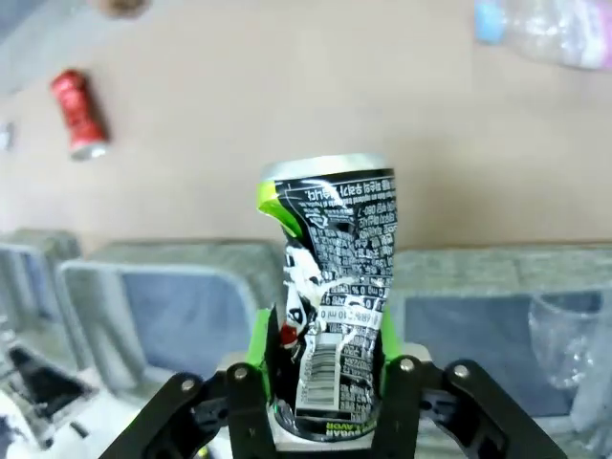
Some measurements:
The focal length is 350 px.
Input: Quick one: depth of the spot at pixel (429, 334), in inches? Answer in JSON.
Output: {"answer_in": 12.2}
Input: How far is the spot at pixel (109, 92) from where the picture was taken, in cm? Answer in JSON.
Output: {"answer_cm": 37.7}
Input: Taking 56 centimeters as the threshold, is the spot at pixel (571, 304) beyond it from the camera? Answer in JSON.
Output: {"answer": false}
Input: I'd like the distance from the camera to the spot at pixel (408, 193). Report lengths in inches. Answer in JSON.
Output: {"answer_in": 11.6}
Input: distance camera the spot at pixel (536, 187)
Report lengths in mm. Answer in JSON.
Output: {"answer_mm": 253}
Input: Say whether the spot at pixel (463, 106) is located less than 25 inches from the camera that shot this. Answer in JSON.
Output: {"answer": true}
